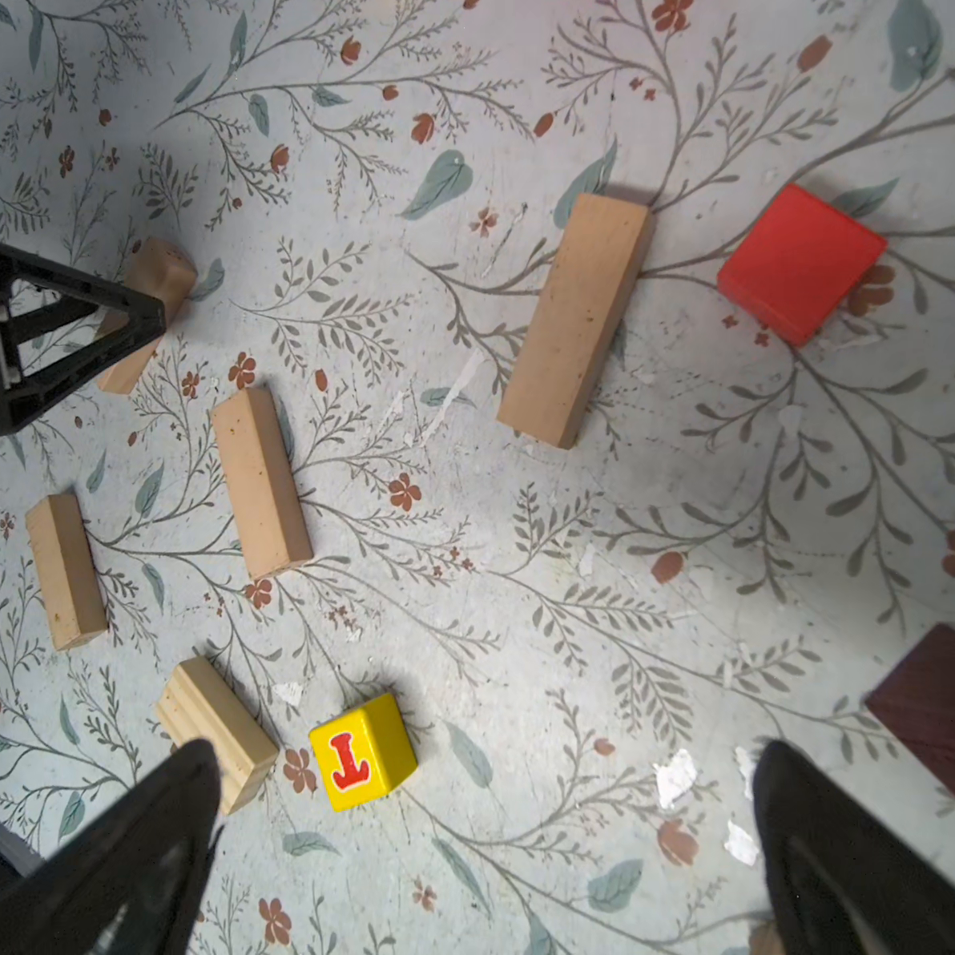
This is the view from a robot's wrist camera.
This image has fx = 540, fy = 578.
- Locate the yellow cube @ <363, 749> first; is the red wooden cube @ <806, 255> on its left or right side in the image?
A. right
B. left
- A
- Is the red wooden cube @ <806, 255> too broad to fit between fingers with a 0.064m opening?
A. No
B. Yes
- A
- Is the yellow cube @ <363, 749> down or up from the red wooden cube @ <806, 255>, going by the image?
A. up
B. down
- B
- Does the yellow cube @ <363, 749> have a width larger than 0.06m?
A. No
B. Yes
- A
